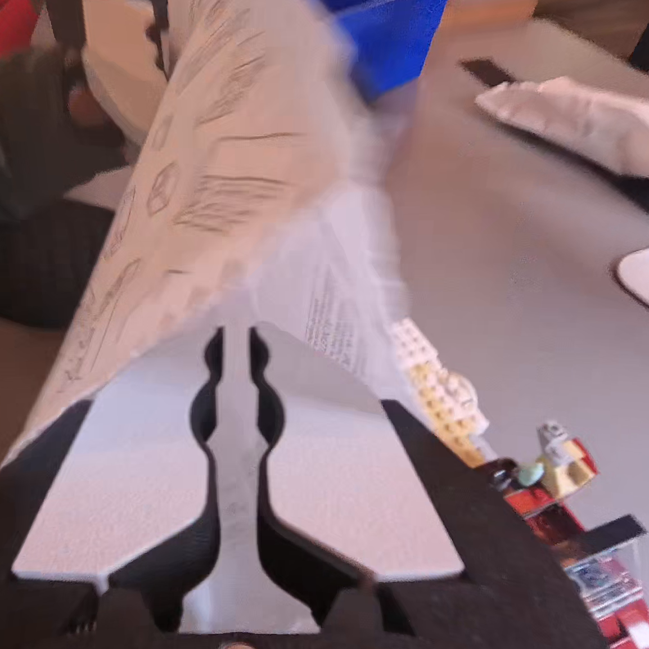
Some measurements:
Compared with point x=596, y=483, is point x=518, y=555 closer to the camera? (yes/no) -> yes
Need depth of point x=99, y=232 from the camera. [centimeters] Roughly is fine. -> ~33cm
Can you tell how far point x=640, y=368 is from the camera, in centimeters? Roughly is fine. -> ~33cm
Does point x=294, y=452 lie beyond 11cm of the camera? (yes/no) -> no
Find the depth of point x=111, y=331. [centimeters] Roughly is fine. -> ~9cm
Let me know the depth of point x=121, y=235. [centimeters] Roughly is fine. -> ~11cm
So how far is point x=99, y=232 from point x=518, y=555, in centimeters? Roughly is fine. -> ~35cm
